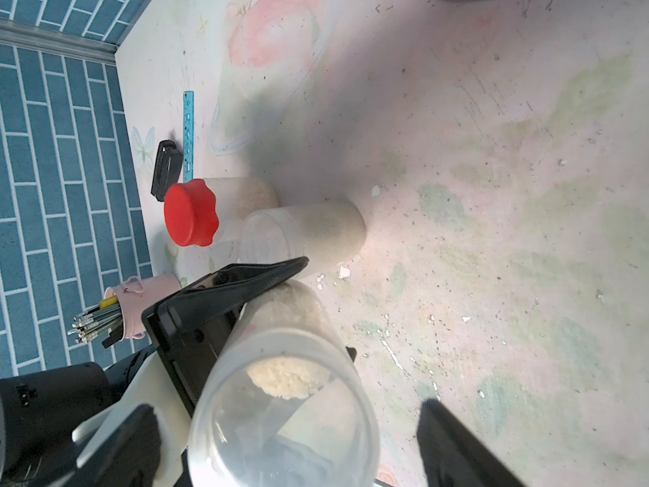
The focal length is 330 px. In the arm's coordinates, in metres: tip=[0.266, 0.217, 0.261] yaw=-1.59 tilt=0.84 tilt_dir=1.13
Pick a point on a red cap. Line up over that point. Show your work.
Red cap: at (190, 212)
Where the gripper would land: (503, 259)
Error right in the picture ~ -0.253 m
Error up in the picture ~ 0.023 m
Picture right, in the arm's axes = (cos(yaw), sin(yaw)) = (cos(-1.59), sin(-1.59)) = (-0.019, -1.000)
Picture up, in the arm's axes = (-sin(yaw), cos(yaw)) = (1.000, -0.019)
Move = error right * picture right + error up * picture up = -0.253 * (-0.019, -1.000) + 0.023 * (1.000, -0.019) = (0.028, 0.253) m
Target = tip + move = (0.266, 0.217) + (0.028, 0.253) = (0.294, 0.470) m
Length of the move = sqrt(0.028**2 + 0.253**2) = 0.255 m
Lined up before the move (within 0.02 m)? 0.255 >= 0.02, so no
